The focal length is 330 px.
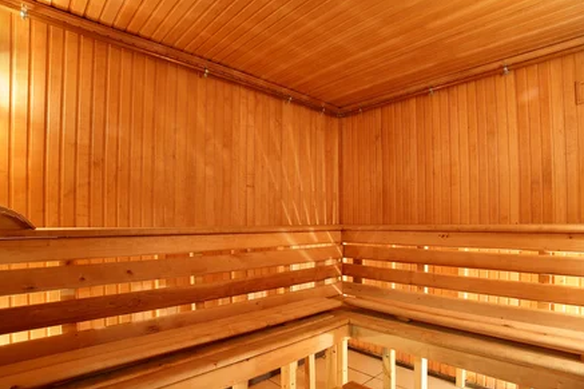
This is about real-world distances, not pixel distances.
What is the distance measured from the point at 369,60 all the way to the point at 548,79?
1.76 metres

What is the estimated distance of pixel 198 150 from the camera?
3.55m

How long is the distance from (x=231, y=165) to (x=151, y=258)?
1585 millimetres

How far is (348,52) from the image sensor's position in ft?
10.9

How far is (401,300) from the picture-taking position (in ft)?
9.37

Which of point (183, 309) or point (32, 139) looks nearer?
point (32, 139)

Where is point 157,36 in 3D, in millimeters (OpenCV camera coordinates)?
(-1174, -1385, 3190)

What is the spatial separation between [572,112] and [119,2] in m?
3.98

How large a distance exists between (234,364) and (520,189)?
10.3 ft

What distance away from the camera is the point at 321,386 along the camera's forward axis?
11.6 ft

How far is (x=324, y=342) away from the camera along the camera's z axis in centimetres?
236

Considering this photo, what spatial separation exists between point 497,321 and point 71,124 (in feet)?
12.0

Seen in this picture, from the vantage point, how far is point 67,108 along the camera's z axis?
9.53ft

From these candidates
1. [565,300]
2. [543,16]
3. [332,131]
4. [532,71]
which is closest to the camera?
[565,300]

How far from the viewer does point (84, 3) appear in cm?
277

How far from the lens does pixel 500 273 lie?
3268 mm

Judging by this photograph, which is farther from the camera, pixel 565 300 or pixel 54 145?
pixel 54 145

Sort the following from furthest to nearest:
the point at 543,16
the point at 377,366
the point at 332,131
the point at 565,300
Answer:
the point at 332,131 → the point at 377,366 → the point at 543,16 → the point at 565,300

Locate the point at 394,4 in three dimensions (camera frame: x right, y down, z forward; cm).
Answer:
(81, -144, 257)

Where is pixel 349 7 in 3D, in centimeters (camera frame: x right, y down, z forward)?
(46, -144, 263)

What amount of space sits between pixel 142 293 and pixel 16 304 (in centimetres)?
110

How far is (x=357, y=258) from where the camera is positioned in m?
3.39

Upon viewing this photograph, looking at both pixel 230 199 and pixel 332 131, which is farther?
pixel 332 131
